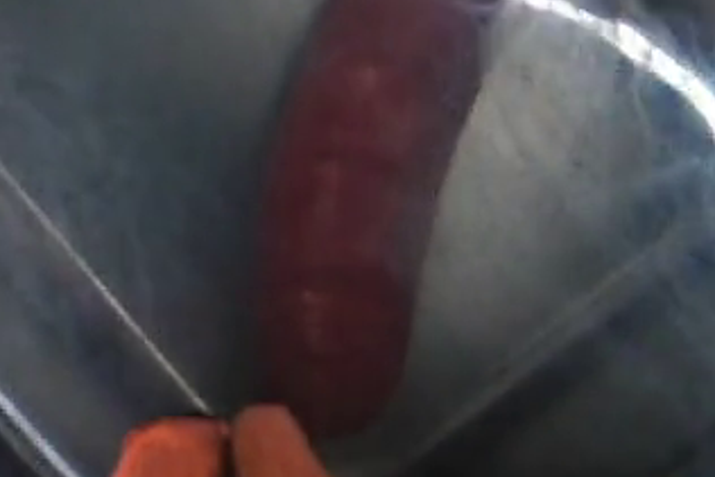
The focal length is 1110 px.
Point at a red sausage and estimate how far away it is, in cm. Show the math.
Position in the image: (385, 89)
Edge pixels: (280, 138), (441, 181)
Span in pixels = √((441 − 280)² + (181 − 138)²) = 167 px
Actual span ≈ 2.6 cm
Depth = focal length × actual span / span in pixels = 1110 × 2.6 / 167 = 17.3 cm
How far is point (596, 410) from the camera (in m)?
0.183
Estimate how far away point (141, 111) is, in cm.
18.2
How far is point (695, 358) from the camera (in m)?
0.183
